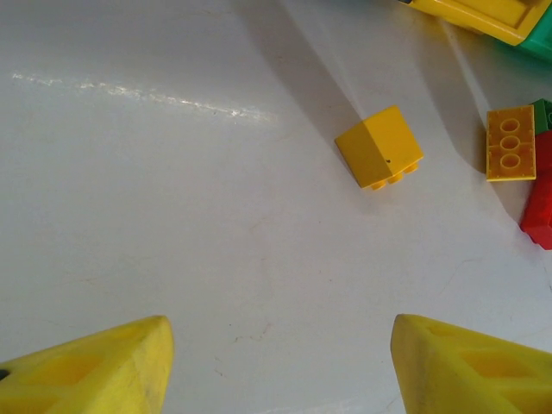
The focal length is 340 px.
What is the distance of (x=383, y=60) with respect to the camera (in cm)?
26.3

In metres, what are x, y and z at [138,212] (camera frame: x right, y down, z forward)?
(-0.070, 0.003, 0.172)

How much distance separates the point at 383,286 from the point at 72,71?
8.59 inches

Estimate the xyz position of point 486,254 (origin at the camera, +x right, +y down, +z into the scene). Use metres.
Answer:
(0.164, 0.038, 0.263)

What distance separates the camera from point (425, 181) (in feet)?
0.83

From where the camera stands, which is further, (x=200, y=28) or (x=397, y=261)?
(x=397, y=261)

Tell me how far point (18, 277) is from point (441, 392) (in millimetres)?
167

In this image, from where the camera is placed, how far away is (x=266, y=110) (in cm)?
21.3

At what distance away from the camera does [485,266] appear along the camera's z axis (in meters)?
0.26

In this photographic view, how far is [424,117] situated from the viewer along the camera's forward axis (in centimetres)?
26.7

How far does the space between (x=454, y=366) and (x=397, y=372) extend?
0.03 m

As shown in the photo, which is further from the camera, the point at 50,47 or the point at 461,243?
the point at 461,243

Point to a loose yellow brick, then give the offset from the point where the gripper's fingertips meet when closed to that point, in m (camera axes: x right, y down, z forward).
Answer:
(379,147), offset (0.060, -0.070, 0.108)

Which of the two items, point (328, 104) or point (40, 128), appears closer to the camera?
point (40, 128)

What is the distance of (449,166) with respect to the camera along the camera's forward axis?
267 millimetres

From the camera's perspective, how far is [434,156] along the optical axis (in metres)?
0.26

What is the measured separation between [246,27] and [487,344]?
218 mm

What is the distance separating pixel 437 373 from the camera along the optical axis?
68 millimetres
